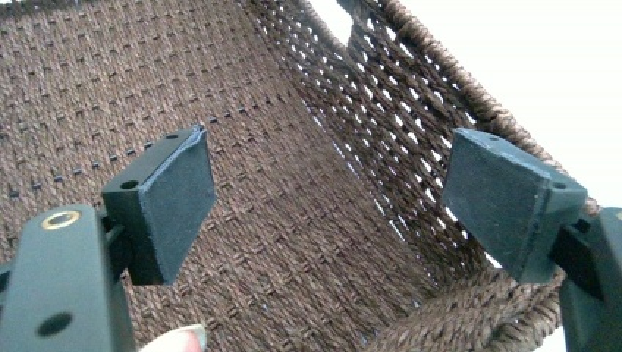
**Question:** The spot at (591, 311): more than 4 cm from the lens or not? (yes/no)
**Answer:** yes

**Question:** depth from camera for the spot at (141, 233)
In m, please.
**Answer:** about 0.073 m

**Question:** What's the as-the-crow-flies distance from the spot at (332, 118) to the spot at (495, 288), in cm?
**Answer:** about 15.8 cm

